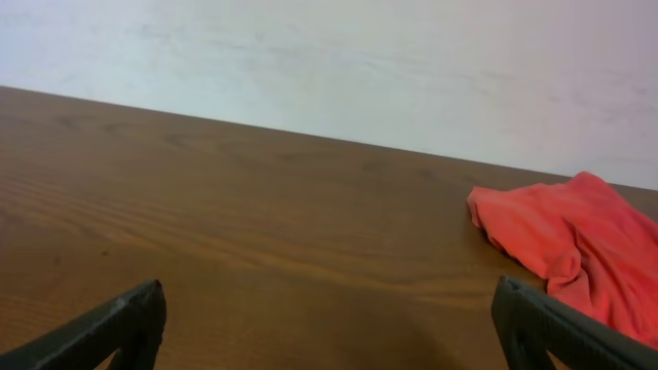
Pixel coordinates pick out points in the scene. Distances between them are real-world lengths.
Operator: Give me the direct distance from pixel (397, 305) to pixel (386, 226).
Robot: 110 mm.
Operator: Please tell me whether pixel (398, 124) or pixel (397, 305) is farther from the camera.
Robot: Pixel (398, 124).
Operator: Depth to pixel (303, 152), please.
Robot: 531 mm.
